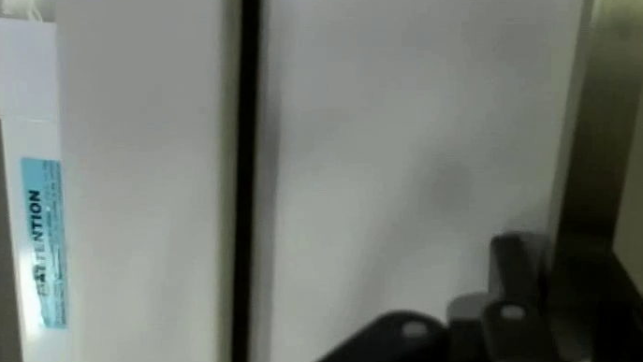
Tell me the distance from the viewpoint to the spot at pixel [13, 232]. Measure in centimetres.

I'd estimate 37.3 cm.

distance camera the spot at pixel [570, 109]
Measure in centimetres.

It's 13.4 cm away.

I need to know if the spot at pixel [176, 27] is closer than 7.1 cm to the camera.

No

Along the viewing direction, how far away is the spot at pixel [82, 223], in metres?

Somewhere near 0.164 m.

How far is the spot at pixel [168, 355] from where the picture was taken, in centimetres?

Close to 17.0 cm.

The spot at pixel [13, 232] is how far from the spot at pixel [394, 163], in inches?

Somewhere around 11.0 in.

